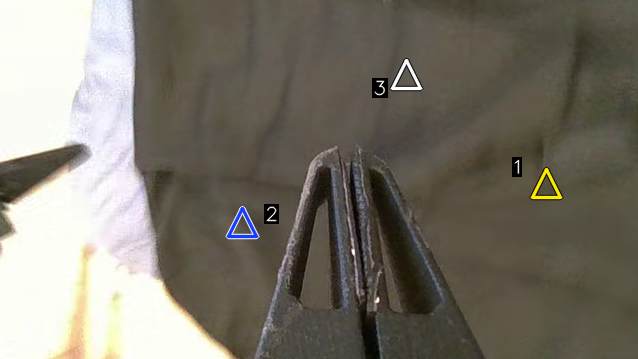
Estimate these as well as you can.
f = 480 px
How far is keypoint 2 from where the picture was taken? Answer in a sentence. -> In this image, the depth of keypoint 2 is roughly 19.0 inches.
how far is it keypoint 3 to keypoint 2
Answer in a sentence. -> Keypoint 3 and keypoint 2 sit about 8.6 inches from each other.
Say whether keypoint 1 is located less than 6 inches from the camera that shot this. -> Nope
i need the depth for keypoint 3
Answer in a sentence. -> The range from the camera to keypoint 3 is 15.3 inches.
